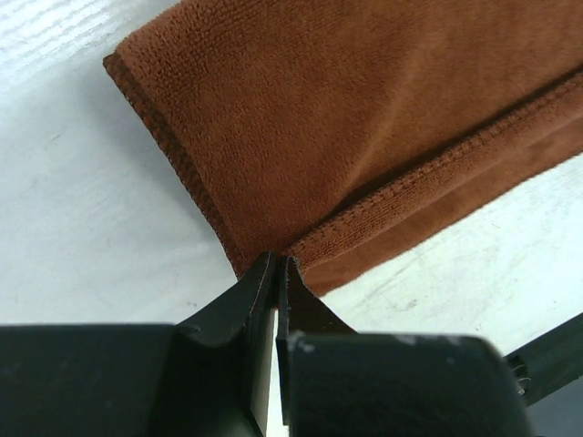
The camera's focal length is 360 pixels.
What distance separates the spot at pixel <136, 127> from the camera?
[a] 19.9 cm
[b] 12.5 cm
b
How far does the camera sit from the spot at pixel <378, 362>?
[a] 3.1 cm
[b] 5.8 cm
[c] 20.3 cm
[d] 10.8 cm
a
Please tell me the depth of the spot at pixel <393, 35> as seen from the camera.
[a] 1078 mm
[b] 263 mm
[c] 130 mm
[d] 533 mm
c
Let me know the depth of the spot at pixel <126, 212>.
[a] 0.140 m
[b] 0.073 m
a
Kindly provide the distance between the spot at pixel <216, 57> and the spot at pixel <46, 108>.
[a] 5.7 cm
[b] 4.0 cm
a
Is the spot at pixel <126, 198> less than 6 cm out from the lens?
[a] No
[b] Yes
a
